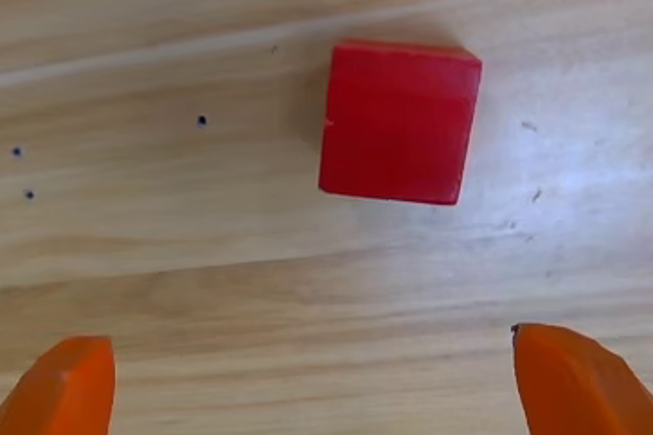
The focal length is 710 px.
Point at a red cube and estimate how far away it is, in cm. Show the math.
Location: (402, 123)
Edge pixels: (325, 114), (472, 128)
Apparent size = √((472 − 325)² + (128 − 114)²) = 148 px
Physical size ≈ 4.0 cm
Distance = focal length × physical size ÷ apparent size = 710 × 4.0 ÷ 148 = 19.2 cm
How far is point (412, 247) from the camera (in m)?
0.25
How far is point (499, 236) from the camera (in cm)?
24.3
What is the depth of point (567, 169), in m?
0.23
